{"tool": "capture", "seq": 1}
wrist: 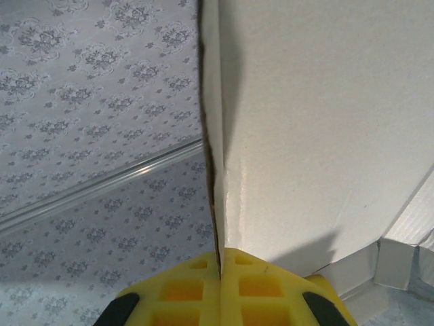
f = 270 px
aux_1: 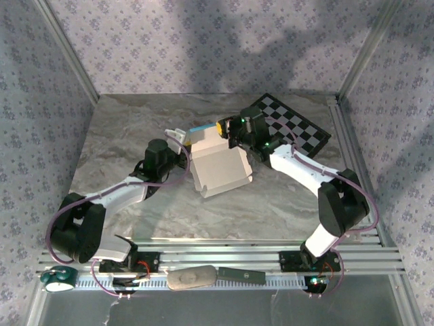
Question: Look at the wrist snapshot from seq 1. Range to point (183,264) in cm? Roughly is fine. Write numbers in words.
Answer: eight centimetres

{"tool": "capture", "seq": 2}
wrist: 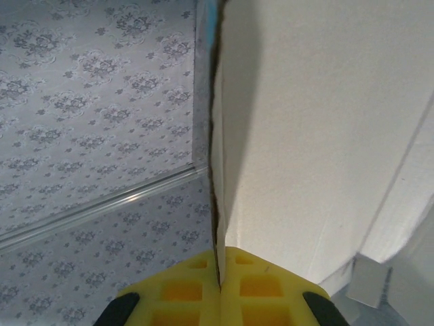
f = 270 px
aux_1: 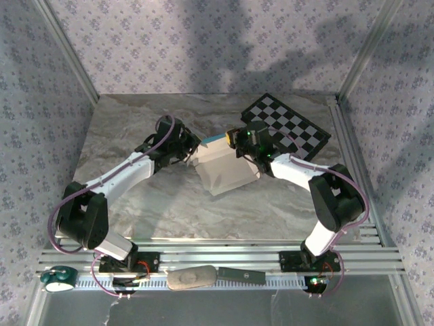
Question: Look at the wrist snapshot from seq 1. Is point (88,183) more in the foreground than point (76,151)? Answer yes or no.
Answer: no

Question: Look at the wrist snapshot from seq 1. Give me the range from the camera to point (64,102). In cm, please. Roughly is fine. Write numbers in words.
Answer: forty-six centimetres

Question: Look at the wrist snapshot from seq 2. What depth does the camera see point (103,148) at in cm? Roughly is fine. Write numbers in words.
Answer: fifty-eight centimetres

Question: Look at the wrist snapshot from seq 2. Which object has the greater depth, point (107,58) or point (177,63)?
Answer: point (177,63)

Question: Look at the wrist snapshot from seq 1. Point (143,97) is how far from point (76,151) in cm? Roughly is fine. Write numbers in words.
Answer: twenty centimetres

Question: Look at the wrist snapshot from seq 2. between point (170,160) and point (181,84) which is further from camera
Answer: point (170,160)

